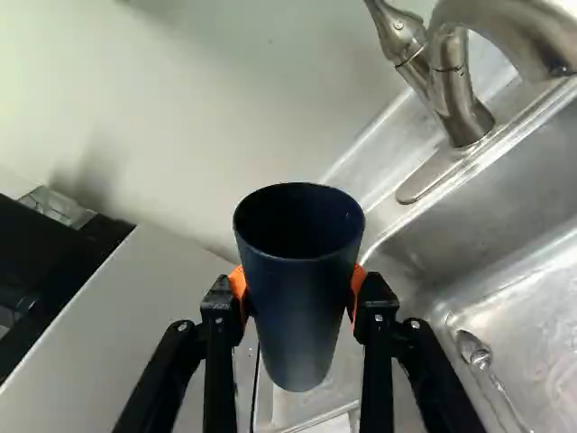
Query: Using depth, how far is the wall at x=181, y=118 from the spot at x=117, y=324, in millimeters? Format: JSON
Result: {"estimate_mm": 340}
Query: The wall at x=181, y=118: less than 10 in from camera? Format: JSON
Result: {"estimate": false}
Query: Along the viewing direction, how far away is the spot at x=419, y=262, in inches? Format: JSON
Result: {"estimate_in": 14.2}
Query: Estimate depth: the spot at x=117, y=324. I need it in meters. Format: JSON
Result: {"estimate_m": 0.293}
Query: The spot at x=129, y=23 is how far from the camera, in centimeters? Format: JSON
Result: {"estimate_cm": 30.3}
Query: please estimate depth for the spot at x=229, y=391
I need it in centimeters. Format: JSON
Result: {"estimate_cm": 8.9}
